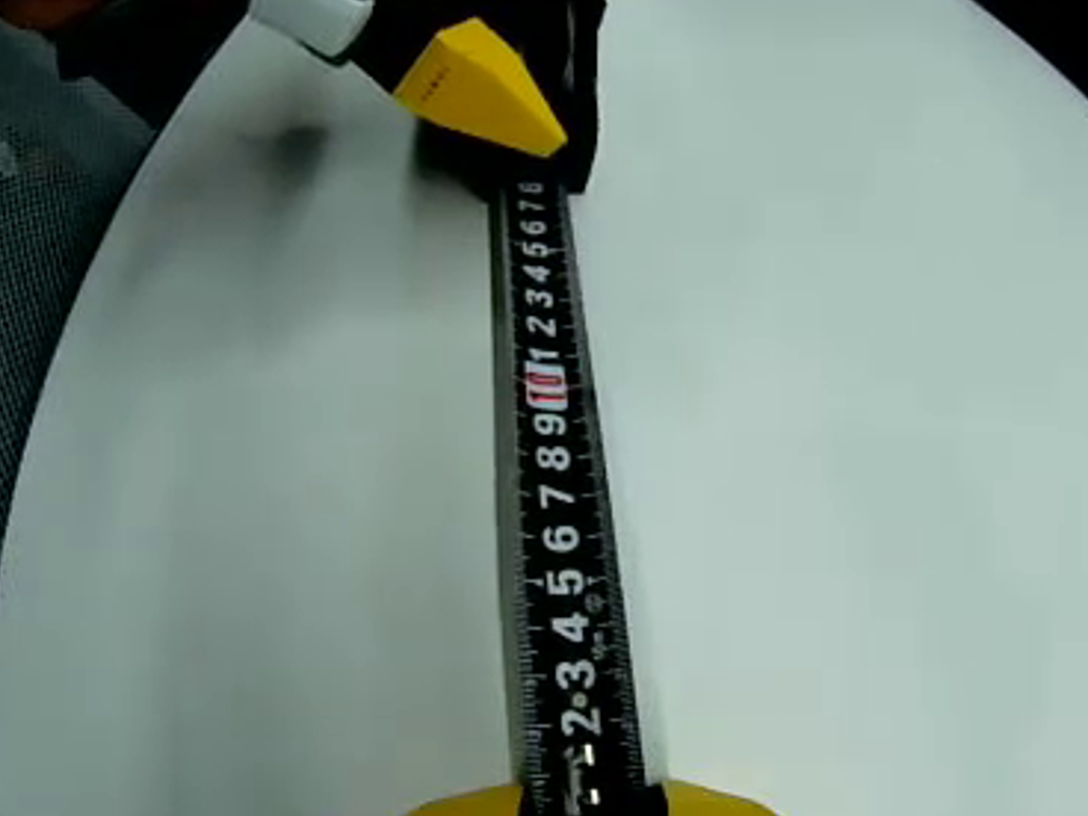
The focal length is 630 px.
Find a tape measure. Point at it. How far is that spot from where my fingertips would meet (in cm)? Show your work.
Where the fingertips would meet: at (611, 760), depth ≈ 12.5 cm
Tape measure: at (569, 640), depth ≈ 12.1 cm
Forward = object depth − fingertip depth = 12.1 − 12.5 = -0.4 cm
Right of the fingertips ≈ -0.9 cm
Down from the fingertips ≈ -2.9 cm
Straight-line distance = √(forward² + right² + down²) = √((-0.4)² + (-0.9)² + (-2.9)²) = 3.1 cm
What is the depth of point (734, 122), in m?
0.21
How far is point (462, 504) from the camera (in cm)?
15.2
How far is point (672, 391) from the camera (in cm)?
16.4
